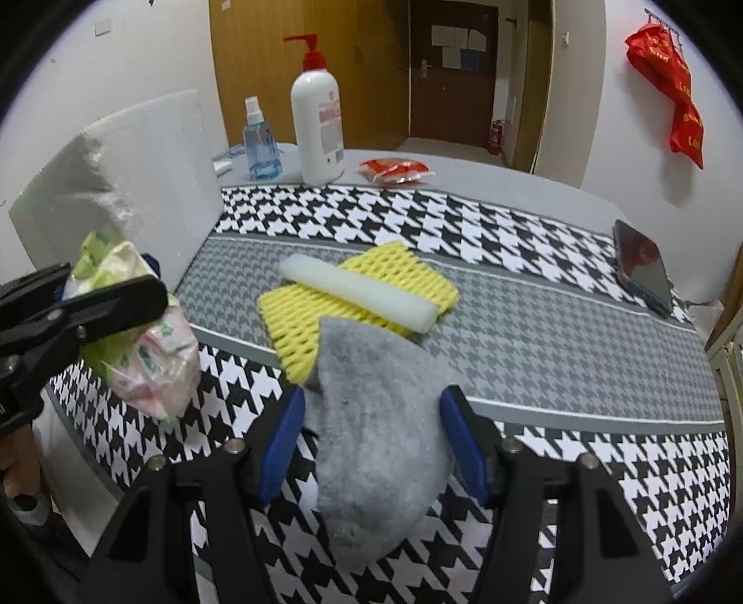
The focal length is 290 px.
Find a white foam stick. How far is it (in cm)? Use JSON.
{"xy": [390, 303], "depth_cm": 15.5}
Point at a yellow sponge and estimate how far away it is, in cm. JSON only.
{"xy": [290, 309], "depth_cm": 16.7}
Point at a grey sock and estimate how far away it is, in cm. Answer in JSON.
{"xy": [372, 390], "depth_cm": 11.3}
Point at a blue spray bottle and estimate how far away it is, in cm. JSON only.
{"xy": [261, 149], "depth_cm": 32.9}
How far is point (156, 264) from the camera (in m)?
0.11
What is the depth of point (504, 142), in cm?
264.0
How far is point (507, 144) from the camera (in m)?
2.44
